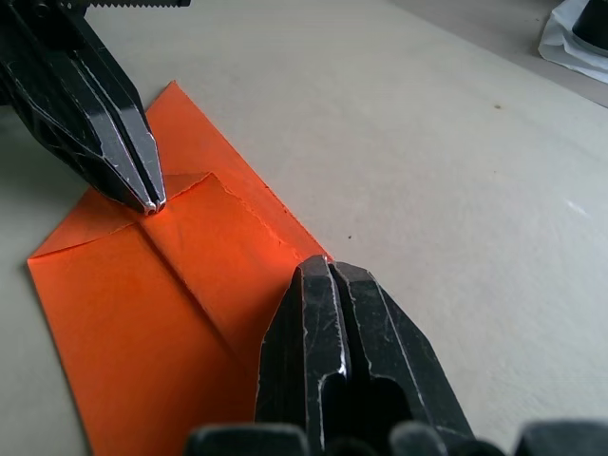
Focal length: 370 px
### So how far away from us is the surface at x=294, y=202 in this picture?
5.0 in

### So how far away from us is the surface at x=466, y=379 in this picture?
3.6 in

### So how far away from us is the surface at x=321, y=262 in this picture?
3.6 in

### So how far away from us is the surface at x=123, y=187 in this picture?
4.3 in

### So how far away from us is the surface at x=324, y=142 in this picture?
5.9 in

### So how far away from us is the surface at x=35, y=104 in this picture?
4.1 in

